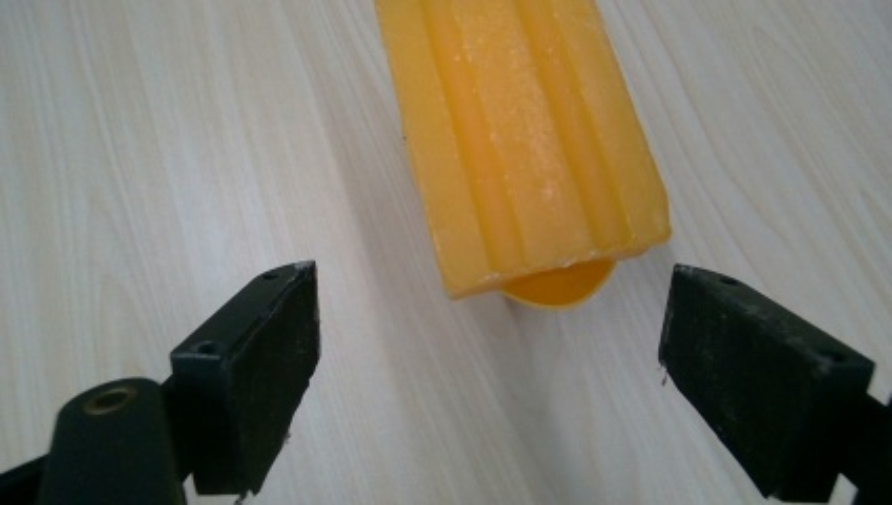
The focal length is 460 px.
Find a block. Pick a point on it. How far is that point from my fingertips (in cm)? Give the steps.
Where the fingertips would meet: at (481, 278), depth ≈ 11.2 cm
Block: at (524, 131), depth ≈ 14.0 cm
Forward = object depth - fingertip depth = 14.0 - 11.2 = 2.8 cm
Right of the fingertips ≈ 1.6 cm
Down from the fingertips ≈ -4.4 cm
Straight-line distance = √(forward² + right² + down²) = √(2.8² + 1.6² + (-4.4)²) = 5.5 cm
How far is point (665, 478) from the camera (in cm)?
19.8
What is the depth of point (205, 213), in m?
0.222
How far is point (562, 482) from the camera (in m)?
0.198
